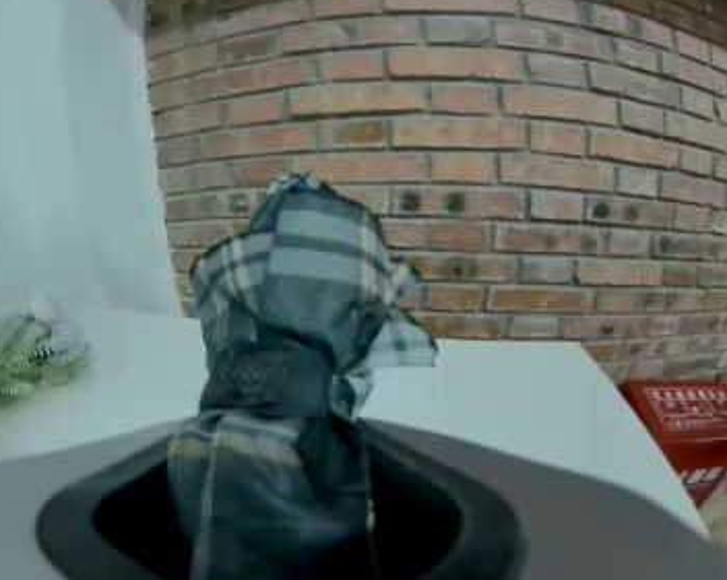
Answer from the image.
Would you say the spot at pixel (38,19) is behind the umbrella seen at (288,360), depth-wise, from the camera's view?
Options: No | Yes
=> Yes
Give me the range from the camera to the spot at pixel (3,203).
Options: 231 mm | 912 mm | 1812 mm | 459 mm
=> 231 mm
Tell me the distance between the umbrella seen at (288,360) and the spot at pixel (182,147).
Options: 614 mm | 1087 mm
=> 614 mm
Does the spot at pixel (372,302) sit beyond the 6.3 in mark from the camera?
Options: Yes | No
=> No
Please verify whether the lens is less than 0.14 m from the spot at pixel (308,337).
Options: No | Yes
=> Yes
